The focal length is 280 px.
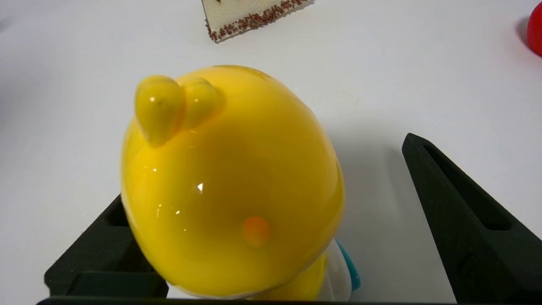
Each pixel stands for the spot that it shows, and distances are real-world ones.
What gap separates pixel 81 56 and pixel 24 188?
5.71 inches

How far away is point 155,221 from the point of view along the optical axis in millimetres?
61

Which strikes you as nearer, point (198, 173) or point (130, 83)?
point (198, 173)

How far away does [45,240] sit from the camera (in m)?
0.175

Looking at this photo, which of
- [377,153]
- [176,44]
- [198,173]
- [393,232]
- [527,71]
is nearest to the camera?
[198,173]

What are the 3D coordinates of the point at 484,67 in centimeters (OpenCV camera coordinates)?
(16.5, -6.5, 21.2)

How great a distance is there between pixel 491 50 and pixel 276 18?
0.607ft

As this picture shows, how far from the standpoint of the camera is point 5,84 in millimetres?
265

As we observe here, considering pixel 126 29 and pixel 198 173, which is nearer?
pixel 198 173

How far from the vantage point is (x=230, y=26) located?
0.834 ft

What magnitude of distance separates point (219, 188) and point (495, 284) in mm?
73

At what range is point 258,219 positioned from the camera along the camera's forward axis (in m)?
0.062

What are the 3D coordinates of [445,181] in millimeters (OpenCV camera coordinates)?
(60, 10, 94)

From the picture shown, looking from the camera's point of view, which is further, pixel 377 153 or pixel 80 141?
pixel 80 141

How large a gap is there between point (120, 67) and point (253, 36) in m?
0.129

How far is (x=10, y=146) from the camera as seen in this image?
0.730 feet

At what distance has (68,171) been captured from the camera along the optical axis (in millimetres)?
202

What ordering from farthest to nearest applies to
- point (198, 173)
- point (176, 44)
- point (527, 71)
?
point (176, 44) > point (527, 71) > point (198, 173)

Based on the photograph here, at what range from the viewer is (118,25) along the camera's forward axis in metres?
0.300

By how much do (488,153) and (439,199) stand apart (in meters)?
0.112

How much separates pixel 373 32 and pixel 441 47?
0.190 ft

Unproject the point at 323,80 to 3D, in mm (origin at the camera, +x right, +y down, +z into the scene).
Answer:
(42, -58, 224)

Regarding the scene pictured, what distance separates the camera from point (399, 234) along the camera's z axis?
15.4 cm
